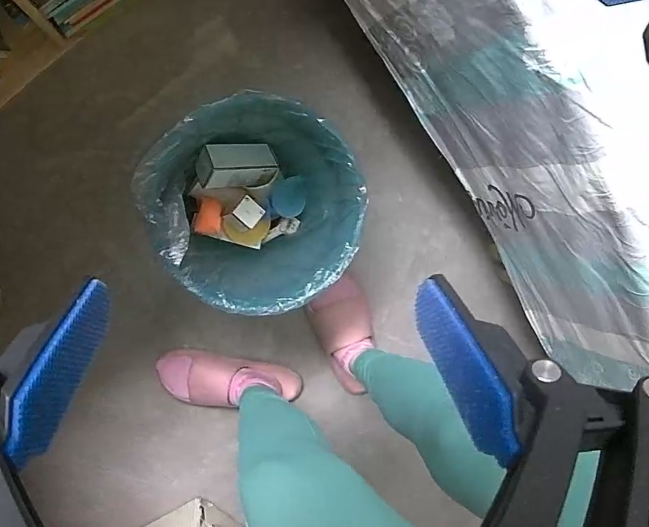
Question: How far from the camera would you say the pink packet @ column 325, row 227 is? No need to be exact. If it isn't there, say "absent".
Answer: absent

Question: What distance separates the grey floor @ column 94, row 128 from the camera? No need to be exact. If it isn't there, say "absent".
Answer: Maybe 62 cm.

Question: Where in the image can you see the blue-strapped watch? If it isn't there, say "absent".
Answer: absent

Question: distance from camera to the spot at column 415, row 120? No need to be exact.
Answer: 78 cm or so.

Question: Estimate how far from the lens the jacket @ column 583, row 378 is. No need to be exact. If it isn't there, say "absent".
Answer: absent

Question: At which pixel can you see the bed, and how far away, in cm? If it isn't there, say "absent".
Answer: column 575, row 73, 36 cm

